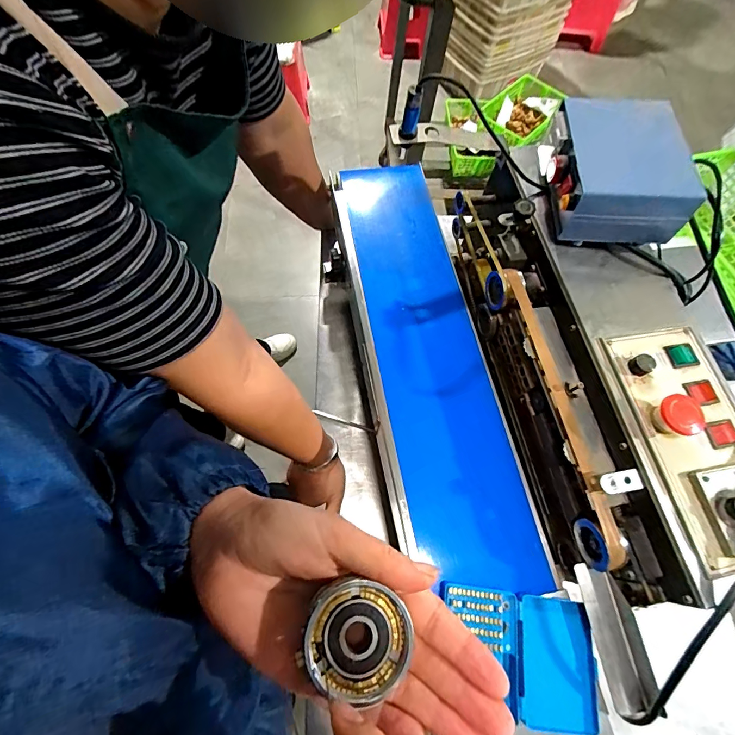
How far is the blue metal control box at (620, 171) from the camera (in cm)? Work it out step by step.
Endpoints: (553, 200), (705, 200)
Physical span: about 16.6 cm
Apparent span = 705 - 553 = 152 px
Focal length: about 400 px
Distance = focal length * physical span / apparent span = 400 * 16.6 / 152 = 43.7 cm
